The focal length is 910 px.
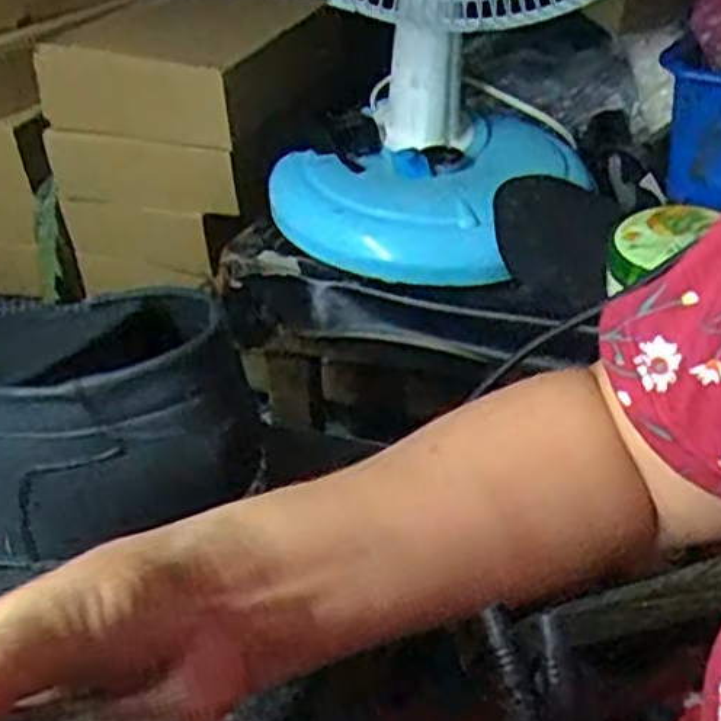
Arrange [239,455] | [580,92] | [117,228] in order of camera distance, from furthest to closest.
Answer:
[117,228] > [580,92] > [239,455]

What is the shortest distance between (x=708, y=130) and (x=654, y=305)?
444 millimetres

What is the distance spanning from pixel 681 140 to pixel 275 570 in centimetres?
55.4

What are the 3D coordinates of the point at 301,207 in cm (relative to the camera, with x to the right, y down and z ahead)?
(-4.9, -12.9, 77.7)

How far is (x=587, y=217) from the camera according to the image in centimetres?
77.2

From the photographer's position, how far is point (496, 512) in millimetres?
333

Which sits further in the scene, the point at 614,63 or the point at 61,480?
the point at 614,63

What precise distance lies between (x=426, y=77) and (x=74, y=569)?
0.621m

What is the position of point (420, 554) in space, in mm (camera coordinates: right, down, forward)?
(21, 68, 319)

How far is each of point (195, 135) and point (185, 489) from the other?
61.6 centimetres

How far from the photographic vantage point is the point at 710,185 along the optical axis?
702mm

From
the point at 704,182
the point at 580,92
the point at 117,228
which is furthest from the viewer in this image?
the point at 117,228

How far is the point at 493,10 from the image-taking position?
2.129 ft

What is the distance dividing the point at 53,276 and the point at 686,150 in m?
0.722

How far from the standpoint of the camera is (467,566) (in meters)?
0.326

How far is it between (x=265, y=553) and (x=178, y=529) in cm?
2.9

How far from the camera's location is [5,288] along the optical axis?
1.188m

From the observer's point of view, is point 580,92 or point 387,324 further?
point 580,92

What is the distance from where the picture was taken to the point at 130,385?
351mm

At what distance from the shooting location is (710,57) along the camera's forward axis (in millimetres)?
709

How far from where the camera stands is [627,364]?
31.6 cm

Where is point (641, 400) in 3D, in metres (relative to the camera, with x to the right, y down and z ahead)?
(0.099, 0.014, 0.315)

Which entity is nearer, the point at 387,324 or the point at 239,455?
the point at 239,455
